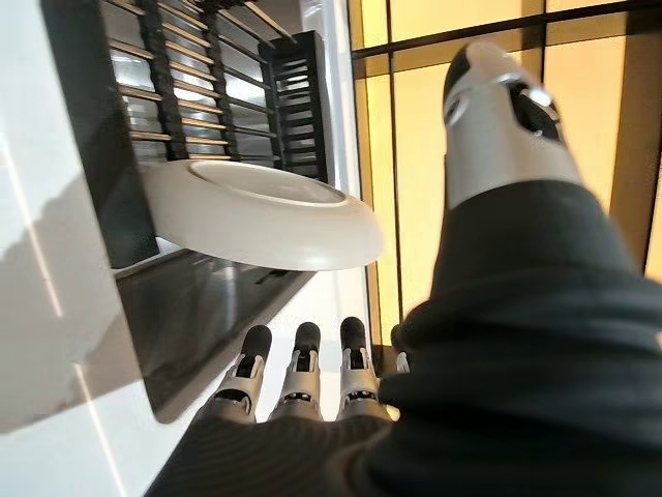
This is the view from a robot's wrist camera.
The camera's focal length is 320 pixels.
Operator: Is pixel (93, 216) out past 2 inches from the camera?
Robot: Yep
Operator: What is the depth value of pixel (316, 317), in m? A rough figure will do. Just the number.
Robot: 0.39
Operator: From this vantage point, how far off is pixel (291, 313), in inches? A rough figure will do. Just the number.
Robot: 12
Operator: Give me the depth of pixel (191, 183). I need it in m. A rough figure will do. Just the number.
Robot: 0.16
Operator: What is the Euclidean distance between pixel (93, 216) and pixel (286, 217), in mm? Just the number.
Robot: 76
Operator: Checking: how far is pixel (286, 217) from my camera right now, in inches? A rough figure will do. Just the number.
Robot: 6
